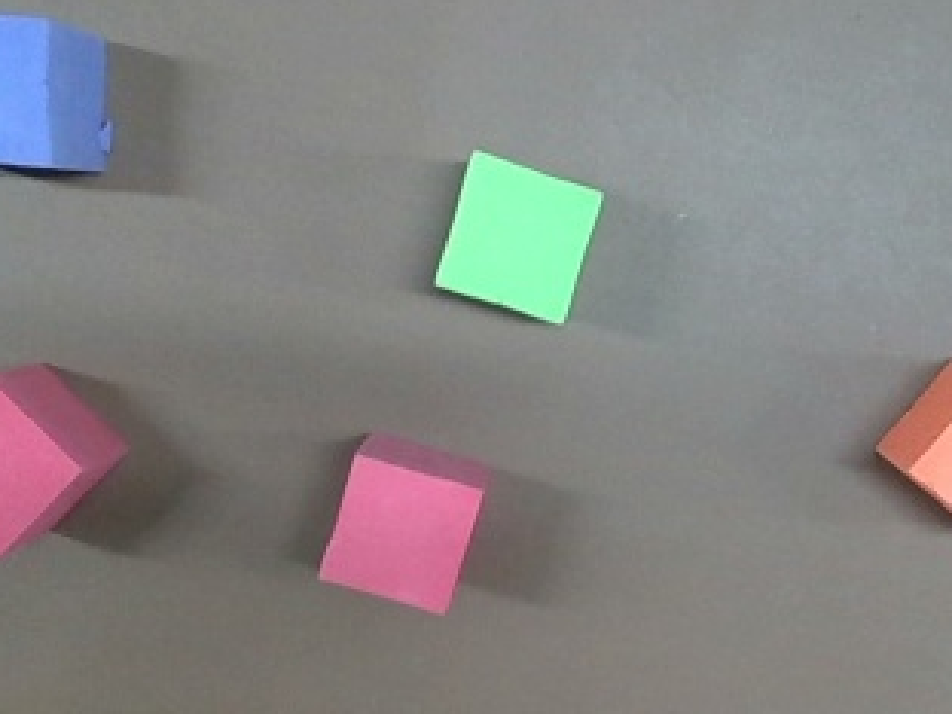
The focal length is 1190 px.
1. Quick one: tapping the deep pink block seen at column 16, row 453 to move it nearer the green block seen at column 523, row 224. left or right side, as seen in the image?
Left
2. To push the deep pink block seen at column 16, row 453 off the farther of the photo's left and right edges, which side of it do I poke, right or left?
Left
